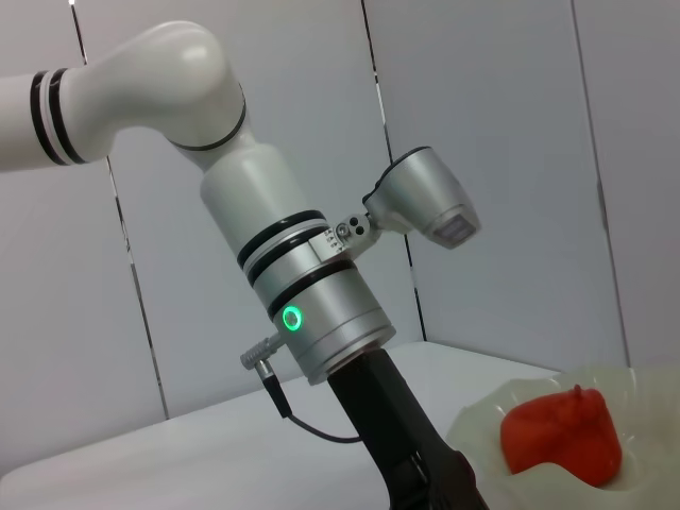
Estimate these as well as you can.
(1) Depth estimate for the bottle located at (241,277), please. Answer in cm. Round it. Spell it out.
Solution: bottle not found
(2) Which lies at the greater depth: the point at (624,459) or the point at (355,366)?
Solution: the point at (624,459)
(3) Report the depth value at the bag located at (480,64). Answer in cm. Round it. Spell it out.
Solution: not in the image
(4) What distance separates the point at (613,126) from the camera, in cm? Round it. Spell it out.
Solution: sixty centimetres
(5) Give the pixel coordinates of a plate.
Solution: (648,446)
